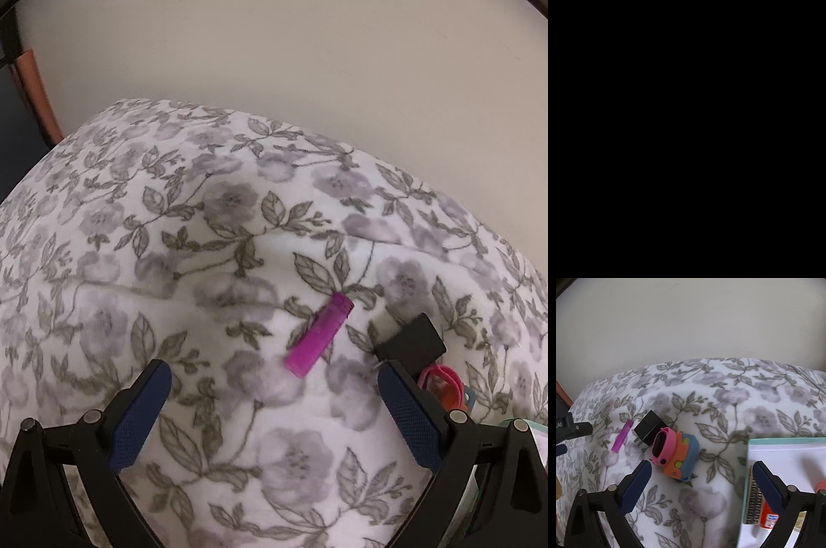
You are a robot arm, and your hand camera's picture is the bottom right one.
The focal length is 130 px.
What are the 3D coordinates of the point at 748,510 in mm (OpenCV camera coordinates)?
(65, 114, 106)

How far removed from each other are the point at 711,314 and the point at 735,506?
40.7 centimetres

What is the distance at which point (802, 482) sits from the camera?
0.110 m

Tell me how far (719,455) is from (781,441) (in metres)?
0.094

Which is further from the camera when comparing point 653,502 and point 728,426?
point 728,426

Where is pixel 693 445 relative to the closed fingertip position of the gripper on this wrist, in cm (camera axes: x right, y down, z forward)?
(-0.8, -0.1, 5.6)

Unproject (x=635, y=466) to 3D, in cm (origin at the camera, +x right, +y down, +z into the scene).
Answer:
(-10.2, 9.4, 20.0)

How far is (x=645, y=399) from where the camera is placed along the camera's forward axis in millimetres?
304

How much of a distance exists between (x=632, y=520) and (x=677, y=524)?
0.081 m

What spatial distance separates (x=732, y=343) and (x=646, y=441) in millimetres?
324

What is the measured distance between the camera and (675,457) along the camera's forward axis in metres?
0.173

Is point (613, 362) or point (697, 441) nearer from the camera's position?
point (697, 441)

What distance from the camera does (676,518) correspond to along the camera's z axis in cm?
13.3

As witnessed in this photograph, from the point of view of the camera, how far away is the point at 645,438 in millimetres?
205

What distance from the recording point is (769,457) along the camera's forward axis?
151mm

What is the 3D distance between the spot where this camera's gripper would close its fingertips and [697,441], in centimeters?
6.2

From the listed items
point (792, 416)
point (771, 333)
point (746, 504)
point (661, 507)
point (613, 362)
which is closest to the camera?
point (746, 504)

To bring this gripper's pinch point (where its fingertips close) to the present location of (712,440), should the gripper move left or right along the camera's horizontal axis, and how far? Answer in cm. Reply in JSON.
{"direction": "right", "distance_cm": 2.2}

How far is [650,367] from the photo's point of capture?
40.9 cm

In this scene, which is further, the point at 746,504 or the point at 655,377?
the point at 655,377

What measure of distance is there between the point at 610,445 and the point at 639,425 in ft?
0.349

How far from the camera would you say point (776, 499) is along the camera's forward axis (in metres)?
0.053

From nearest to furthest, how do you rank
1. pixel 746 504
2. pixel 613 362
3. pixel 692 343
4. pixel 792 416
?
pixel 746 504
pixel 792 416
pixel 692 343
pixel 613 362

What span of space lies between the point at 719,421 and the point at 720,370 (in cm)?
15.1

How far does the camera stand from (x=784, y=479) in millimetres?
125

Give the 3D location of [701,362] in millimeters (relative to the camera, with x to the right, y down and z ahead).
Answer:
(27, -143, 343)

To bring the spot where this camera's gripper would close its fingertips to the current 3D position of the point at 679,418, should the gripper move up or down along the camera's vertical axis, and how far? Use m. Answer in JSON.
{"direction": "up", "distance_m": 0.037}
